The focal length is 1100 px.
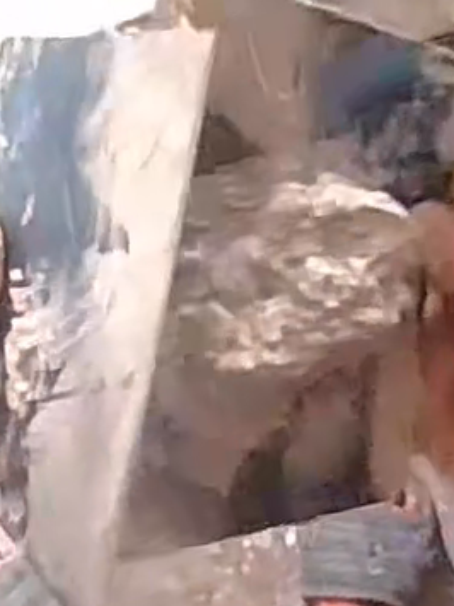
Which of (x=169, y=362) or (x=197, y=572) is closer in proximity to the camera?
(x=169, y=362)

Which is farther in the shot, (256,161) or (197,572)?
(197,572)

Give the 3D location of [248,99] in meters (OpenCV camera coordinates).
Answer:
(0.005, -0.049, 0.265)

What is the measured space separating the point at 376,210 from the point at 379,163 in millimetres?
26

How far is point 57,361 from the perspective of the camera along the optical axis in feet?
0.920

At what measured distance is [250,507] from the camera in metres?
0.297

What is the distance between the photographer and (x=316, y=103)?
0.277 metres

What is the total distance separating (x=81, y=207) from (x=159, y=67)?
0.047m

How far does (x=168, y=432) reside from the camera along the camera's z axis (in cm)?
27.8

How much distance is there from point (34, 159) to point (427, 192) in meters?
0.106

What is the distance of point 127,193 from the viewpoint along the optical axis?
0.842 feet

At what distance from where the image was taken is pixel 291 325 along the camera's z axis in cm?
27.0

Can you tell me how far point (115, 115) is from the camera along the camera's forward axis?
0.850ft

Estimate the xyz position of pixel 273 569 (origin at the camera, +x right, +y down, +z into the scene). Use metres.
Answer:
(0.042, 0.245, 1.034)

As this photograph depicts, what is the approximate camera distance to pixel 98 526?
0.866 feet

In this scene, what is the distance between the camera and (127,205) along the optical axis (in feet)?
0.841

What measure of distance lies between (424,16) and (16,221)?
1.332 feet

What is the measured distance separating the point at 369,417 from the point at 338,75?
96 mm

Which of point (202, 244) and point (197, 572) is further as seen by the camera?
point (197, 572)

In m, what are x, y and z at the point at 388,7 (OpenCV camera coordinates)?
(0.095, -0.174, 0.659)

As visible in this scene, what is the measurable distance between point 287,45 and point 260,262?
0.052 metres
